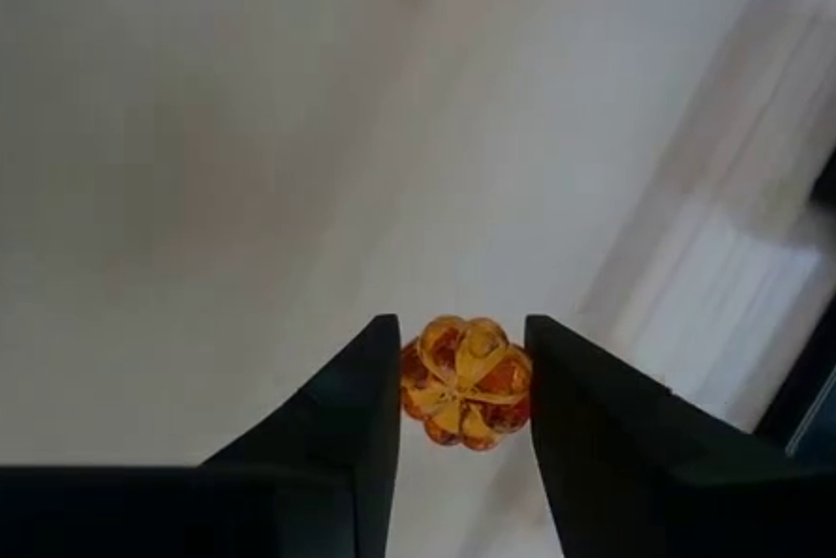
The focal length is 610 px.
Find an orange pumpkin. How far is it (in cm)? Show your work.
Pixel: (463, 369)
Endpoints: (462, 441), (468, 319)
Size in pixels = sqrt((468 - 462)^2 + (441 - 319)^2) = 122 px
Real size ≈ 1.9 cm
Distance from the camera = focal length * real size / size in pixels = 610 * 1.9 / 122 = 9.5 cm
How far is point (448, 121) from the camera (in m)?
0.138
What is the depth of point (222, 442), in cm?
13.6
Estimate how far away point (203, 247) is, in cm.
11.4
